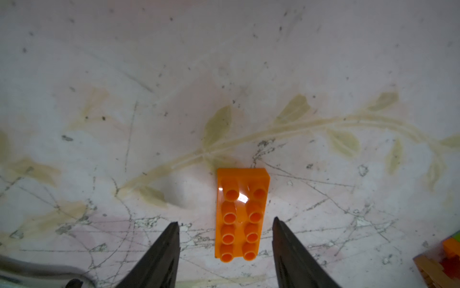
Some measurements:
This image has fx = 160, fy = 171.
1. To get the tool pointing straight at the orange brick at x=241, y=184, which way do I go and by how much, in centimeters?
0.9 cm to the right, 2.3 cm up.
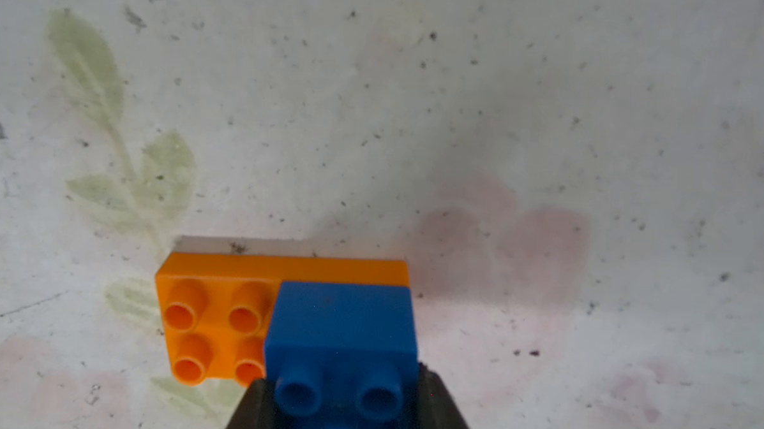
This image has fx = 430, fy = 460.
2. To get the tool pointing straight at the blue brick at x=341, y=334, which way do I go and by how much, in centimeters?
0.0 cm to the right, 1.7 cm up.
